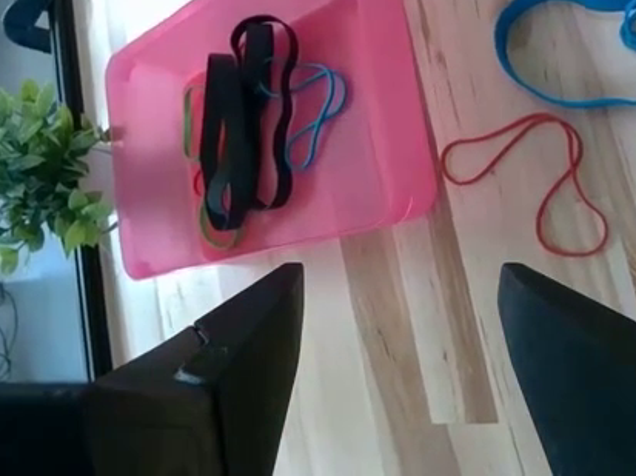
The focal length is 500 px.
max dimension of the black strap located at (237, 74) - 5.9 inches
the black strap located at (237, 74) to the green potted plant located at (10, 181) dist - 7.7 inches
